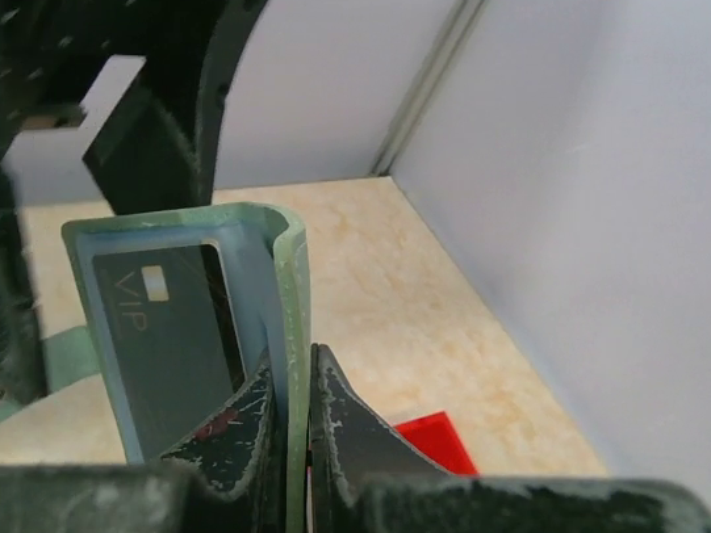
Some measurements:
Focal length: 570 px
Check the photo: how much farther is the surface at (x=547, y=355) than the surface at (x=657, y=265) (millimeters)? Tell me briefly. Answer: The surface at (x=547, y=355) is farther by 131 mm.
Check the photo: how much farther is the surface at (x=652, y=344) than the surface at (x=105, y=453) (millimeters)? Tell me briefly. Answer: The surface at (x=652, y=344) is farther by 192 mm.
Would the surface at (x=627, y=194) be more than 1700 mm from the camera in this shot? Answer: no
Find the distance between the surface at (x=652, y=344) and the surface at (x=627, y=194). (Unit: millimeters) Tell me briefly. Answer: About 180 mm, straight-line.
